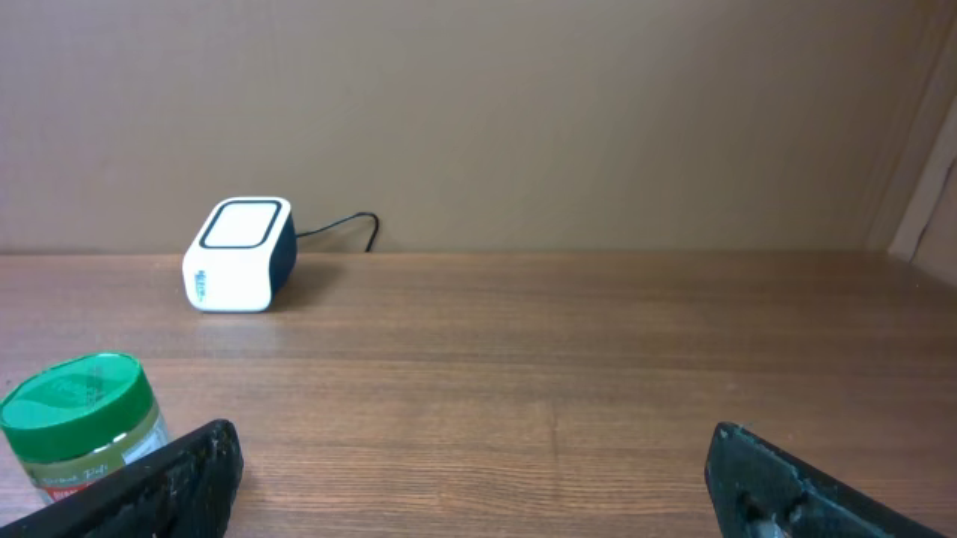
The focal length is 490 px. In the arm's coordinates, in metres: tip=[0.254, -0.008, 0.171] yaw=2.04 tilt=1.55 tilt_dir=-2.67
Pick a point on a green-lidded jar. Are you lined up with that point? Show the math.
Green-lidded jar: pixel (81, 417)
Going straight down, the gripper lands: below the picture
Error right in the picture ≈ -0.205 m
Error up in the picture ≈ 0.118 m
Picture right, in the arm's axes = (cos(yaw), sin(yaw)) = (cos(2.04), sin(2.04)) = (-0.452, 0.892)
Picture up, in the arm's axes = (-sin(yaw), cos(yaw)) = (-0.892, -0.452)
Move = error right * picture right + error up * picture up = -0.205 * (-0.452, 0.892) + 0.118 * (-0.892, -0.452) = (-0.013, -0.236) m
Goal = tip + move = (0.254, -0.008) + (-0.013, -0.236) = (0.241, -0.244) m
Length of the move = sqrt((-0.013)^2 + (-0.236)^2) = 0.236 m
Lined up (within 0.02 m)? 0.236 >= 0.02, so no
